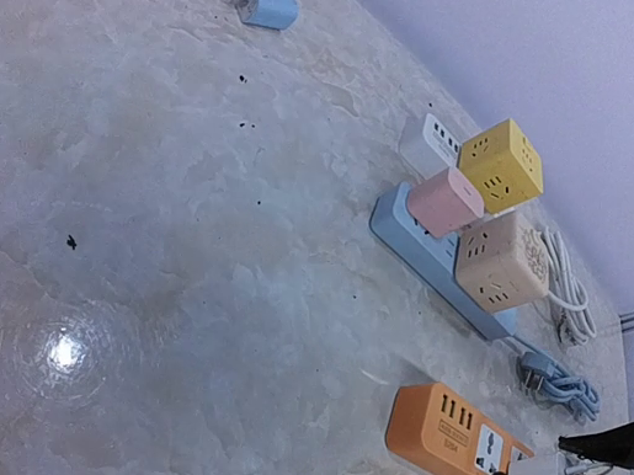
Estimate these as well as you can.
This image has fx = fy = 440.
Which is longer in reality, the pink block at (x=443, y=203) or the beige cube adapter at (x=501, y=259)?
beige cube adapter
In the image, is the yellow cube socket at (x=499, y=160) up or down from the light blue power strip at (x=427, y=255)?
up
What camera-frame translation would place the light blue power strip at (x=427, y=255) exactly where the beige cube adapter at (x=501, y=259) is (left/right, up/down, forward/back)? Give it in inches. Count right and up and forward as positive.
[+2.0, -0.1, -0.9]
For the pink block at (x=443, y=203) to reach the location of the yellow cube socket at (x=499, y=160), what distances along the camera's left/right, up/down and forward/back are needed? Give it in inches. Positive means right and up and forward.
[+2.4, +2.0, +2.1]
